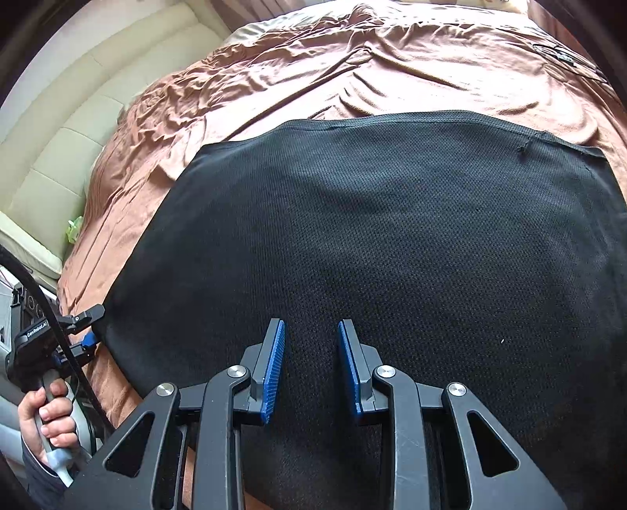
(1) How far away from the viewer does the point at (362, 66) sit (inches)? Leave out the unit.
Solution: 10.5
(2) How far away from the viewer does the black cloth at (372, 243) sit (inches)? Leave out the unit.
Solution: 5.2
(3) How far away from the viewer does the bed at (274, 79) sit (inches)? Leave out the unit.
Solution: 13.9
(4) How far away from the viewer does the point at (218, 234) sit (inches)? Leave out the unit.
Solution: 7.0
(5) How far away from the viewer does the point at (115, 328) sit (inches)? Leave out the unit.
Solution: 7.0
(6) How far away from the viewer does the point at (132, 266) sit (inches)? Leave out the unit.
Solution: 7.9
